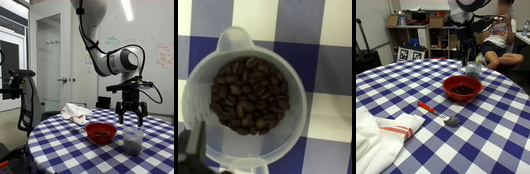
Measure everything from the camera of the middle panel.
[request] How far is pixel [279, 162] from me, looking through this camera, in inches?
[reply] Around 10.4 in.
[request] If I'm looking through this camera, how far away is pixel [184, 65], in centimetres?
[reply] Around 25.9 cm.
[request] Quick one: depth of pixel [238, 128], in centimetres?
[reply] Around 23.4 cm.
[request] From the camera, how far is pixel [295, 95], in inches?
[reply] Around 8.1 in.
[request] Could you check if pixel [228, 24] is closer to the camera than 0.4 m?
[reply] Yes.
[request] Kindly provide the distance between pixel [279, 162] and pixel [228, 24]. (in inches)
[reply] Around 5.6 in.
